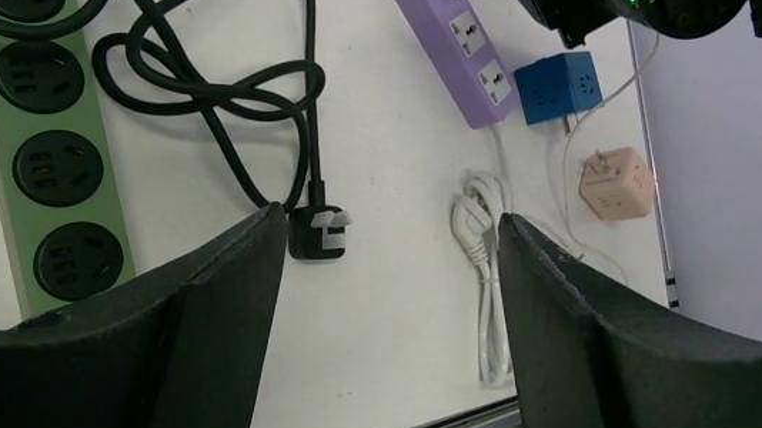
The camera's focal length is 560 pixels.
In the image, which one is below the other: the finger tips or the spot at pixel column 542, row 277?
the spot at pixel column 542, row 277
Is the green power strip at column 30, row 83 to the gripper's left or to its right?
left
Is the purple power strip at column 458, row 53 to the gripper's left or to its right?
right
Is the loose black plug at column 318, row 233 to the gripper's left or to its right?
left
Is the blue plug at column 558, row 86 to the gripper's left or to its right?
right
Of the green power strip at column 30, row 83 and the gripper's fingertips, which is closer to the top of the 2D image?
the green power strip at column 30, row 83
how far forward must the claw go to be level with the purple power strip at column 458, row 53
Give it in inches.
11.2
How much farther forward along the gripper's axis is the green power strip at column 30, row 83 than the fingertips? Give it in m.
0.107
